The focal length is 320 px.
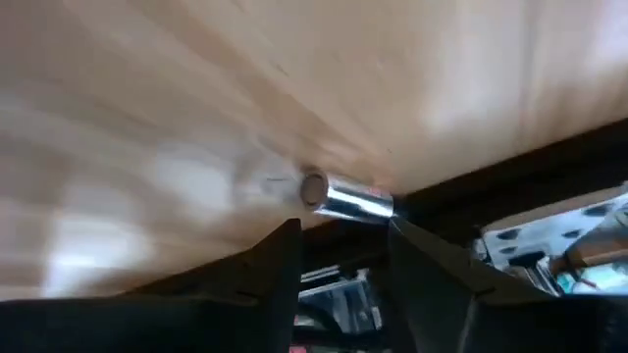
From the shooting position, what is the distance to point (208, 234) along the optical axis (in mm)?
143

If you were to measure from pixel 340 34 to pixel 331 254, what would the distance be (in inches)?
4.45

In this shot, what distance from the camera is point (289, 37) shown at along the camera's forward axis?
0.060m

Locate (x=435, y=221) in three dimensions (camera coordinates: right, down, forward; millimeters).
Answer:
(49, 19, 136)

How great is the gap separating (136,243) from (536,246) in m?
0.189

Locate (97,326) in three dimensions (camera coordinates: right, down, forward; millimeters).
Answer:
(-24, 16, 34)

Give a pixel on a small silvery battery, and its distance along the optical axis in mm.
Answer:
(345,199), 114 mm

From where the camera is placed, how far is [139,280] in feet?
0.614

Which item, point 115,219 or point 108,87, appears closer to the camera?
point 108,87

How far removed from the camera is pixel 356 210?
121mm

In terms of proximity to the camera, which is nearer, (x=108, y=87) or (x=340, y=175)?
(x=108, y=87)

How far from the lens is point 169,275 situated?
0.188 meters

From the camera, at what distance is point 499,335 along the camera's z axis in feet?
0.170

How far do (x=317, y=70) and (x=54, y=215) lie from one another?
10.0 cm

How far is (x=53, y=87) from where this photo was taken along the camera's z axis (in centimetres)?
6.1

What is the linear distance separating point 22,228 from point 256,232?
0.277ft

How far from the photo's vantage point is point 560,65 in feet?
0.263

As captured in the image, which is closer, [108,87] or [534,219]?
[108,87]
